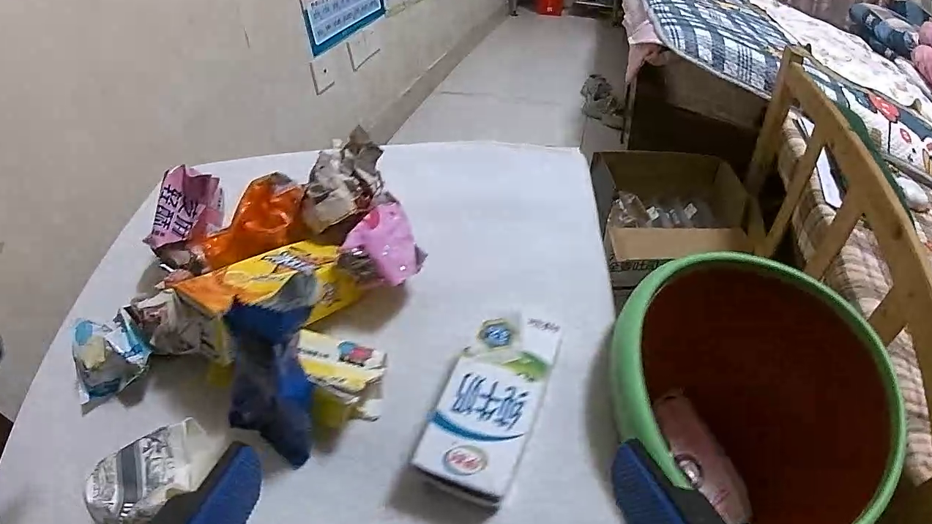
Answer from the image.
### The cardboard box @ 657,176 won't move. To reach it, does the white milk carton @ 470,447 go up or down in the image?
Up

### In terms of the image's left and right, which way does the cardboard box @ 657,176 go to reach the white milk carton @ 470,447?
Left

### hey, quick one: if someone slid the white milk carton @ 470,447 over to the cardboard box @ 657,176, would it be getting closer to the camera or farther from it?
Farther

